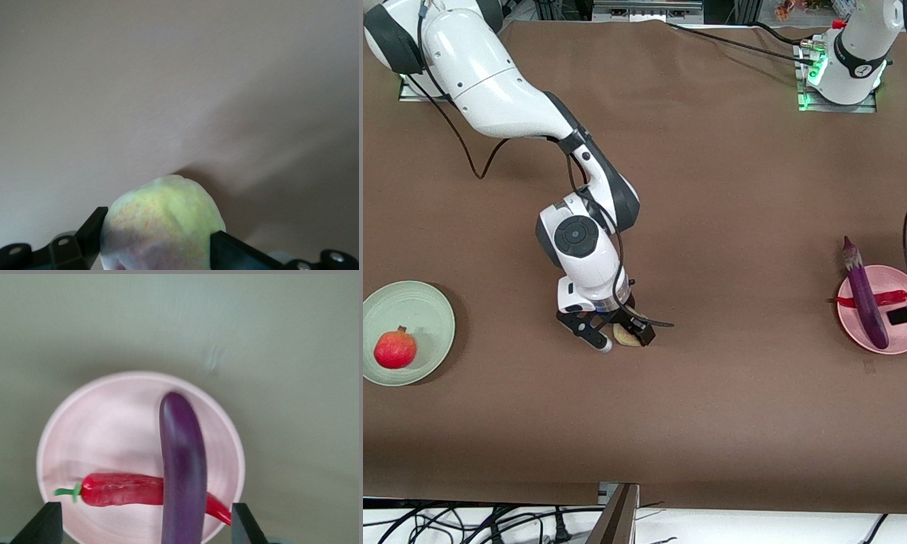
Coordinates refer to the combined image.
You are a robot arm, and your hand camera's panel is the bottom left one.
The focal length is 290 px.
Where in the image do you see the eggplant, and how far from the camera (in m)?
(182,470), 0.258 m

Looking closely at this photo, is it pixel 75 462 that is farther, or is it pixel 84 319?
pixel 75 462

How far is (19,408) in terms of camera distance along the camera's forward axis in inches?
11.04

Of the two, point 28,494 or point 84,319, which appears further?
point 28,494

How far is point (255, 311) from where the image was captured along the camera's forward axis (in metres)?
0.268

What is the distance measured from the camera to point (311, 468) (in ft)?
1.042

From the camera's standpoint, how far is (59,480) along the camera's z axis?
0.288m

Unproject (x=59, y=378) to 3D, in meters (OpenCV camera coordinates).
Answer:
(-0.118, -0.030, 0.275)

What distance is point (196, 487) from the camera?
0.263 meters

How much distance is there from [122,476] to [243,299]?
0.692ft

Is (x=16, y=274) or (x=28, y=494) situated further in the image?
(x=28, y=494)

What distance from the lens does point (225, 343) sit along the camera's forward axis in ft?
0.901

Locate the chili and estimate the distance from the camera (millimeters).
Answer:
[119,489], 292 millimeters

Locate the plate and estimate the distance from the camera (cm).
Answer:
[111, 420], 28.4 cm

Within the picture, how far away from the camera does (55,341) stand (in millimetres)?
265

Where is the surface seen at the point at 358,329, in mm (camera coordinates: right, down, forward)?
(171, -76, 279)

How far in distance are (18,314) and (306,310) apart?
270mm

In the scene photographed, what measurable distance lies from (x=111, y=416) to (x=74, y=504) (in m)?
0.103

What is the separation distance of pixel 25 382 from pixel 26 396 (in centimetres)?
1.4

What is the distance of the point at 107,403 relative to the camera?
0.904 ft
